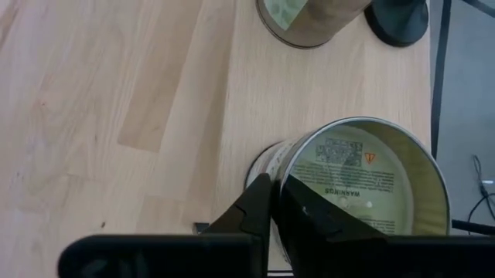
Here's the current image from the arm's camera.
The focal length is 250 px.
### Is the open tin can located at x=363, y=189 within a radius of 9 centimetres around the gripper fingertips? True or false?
true

